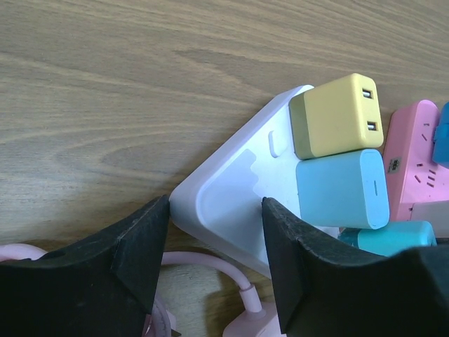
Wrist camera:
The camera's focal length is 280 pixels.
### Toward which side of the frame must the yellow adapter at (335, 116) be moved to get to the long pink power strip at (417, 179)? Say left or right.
Right.

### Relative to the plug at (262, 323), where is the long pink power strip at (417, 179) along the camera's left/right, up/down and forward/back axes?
Right: 14.4 cm, up: 8.2 cm and forward: 7.6 cm.

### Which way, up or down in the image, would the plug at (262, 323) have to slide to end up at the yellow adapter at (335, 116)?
Up.

